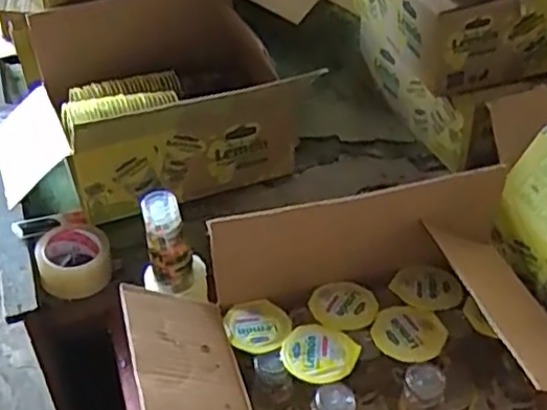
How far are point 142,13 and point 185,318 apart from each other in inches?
20.33

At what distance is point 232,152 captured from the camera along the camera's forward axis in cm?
99.9

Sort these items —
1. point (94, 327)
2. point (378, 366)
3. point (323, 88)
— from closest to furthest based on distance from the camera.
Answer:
1. point (378, 366)
2. point (94, 327)
3. point (323, 88)

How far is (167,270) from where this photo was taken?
0.789 metres

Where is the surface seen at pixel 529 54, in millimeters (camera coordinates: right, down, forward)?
(354, -209, 991)

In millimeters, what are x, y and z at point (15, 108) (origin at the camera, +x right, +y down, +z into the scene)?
(-422, -158, 1088)

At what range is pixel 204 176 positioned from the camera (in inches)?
39.66

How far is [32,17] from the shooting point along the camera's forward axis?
979mm

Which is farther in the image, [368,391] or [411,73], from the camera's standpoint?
[411,73]

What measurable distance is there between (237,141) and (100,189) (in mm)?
208

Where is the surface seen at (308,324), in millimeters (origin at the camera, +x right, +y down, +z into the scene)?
(37, 130, 756)

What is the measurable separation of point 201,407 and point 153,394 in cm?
5.0

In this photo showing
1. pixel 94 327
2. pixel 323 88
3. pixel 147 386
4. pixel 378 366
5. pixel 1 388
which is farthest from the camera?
pixel 1 388

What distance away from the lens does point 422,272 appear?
81.1 cm

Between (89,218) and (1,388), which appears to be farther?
(1,388)

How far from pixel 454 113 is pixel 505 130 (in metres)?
0.124

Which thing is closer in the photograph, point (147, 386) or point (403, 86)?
point (147, 386)

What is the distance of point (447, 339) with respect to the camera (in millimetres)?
739

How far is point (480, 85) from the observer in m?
1.007

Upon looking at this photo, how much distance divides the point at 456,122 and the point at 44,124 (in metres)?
0.656

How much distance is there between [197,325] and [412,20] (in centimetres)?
57.4

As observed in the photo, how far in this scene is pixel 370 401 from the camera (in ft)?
2.557

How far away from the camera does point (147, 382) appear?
2.034ft
